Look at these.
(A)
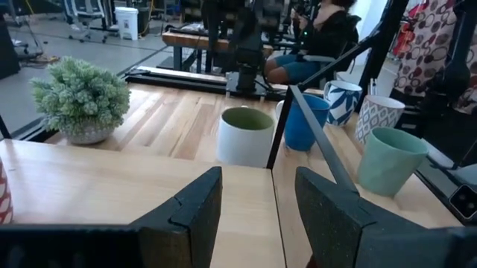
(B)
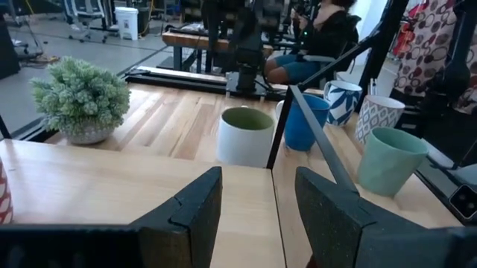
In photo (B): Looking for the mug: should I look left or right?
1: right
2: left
1
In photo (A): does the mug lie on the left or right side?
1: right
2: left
1
